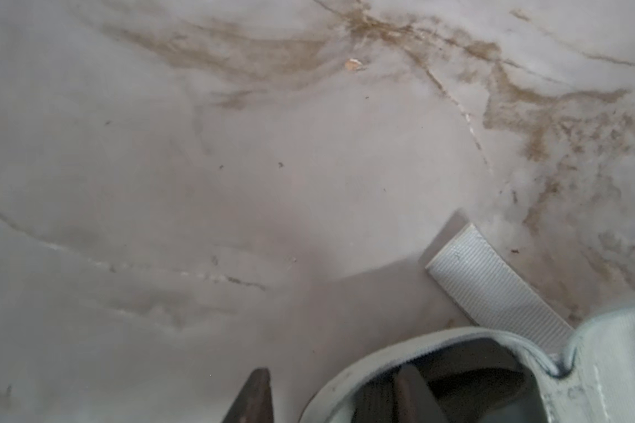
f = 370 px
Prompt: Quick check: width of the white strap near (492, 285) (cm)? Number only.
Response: 2.3

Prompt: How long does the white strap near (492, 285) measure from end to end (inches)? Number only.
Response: 2.2

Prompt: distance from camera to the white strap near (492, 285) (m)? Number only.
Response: 0.130

